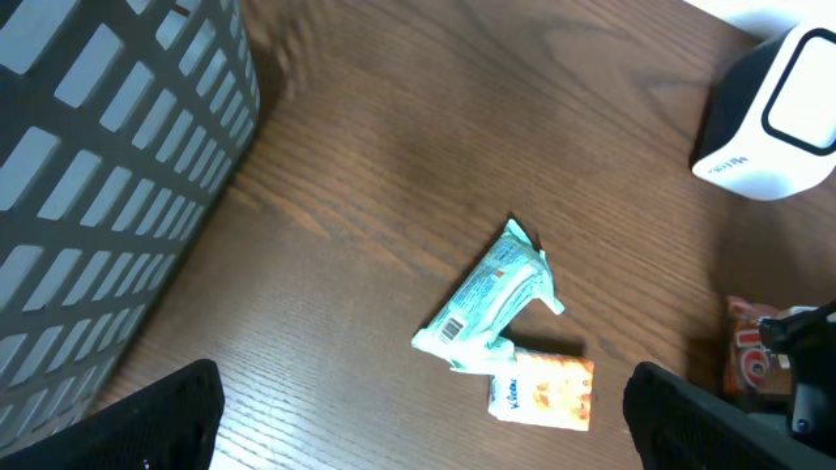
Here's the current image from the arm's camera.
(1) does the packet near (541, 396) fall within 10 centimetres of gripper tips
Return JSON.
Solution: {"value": false}
